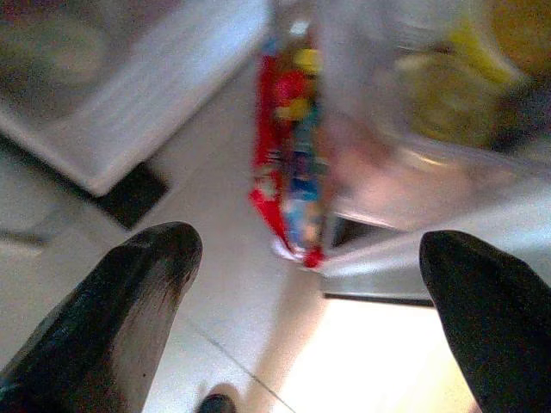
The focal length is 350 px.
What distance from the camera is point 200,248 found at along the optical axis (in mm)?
112

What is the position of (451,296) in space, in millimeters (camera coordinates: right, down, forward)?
(44, 24, 87)

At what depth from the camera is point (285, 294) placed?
0.653m

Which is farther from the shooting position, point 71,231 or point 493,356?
point 71,231

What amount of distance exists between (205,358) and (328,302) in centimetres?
24.5

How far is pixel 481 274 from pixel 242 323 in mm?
607

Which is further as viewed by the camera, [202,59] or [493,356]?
[202,59]

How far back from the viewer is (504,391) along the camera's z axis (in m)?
0.072

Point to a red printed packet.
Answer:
(284,155)

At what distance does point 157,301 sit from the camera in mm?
76

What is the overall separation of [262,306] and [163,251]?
1.957 feet

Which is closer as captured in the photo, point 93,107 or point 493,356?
point 493,356

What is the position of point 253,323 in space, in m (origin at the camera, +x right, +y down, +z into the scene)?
(-0.040, 0.224, 0.638)

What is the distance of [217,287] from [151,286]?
23.39 inches

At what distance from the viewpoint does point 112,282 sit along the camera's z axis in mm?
64

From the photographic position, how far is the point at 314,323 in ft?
2.131

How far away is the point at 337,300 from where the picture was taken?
66.1 cm

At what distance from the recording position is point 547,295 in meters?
0.066
